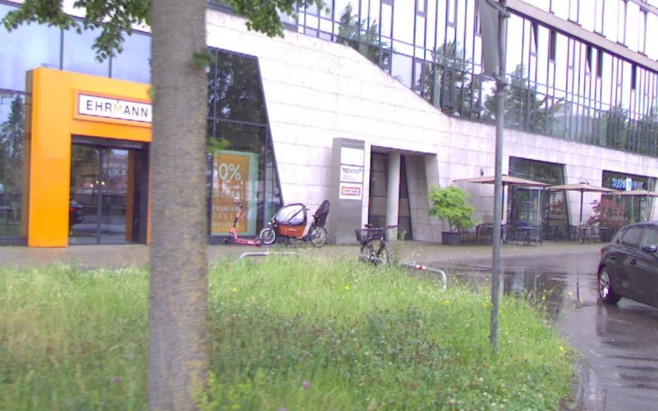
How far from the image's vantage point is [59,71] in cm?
1556

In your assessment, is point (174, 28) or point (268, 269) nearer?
point (174, 28)

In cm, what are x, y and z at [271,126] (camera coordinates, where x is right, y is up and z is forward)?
(-178, 235, 2086)

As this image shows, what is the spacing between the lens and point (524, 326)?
24.7ft

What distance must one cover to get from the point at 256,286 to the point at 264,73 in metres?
12.7

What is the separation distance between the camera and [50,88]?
15.4m

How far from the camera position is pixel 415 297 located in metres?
7.88

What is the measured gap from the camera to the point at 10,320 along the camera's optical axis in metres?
6.04

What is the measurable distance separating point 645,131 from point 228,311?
41.2 meters

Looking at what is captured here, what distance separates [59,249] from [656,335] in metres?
11.8

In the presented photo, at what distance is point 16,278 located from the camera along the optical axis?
684 centimetres

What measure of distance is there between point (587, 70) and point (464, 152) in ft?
40.4

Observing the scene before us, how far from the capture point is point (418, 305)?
7.55 meters

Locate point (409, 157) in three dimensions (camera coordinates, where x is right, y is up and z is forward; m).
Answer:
(3.23, 1.91, 28.24)

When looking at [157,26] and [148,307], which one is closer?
[157,26]

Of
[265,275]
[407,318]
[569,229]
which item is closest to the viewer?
[407,318]

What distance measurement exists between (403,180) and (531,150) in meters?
6.96

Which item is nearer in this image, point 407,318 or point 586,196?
point 407,318

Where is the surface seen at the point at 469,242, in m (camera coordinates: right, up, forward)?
(5.52, -1.42, 27.77)

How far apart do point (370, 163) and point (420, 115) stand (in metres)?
3.36

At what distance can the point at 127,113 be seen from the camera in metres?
16.8

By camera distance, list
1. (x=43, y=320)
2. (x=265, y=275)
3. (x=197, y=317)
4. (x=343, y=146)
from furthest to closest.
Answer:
(x=343, y=146) > (x=265, y=275) > (x=197, y=317) > (x=43, y=320)

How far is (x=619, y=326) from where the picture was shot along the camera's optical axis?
922 centimetres
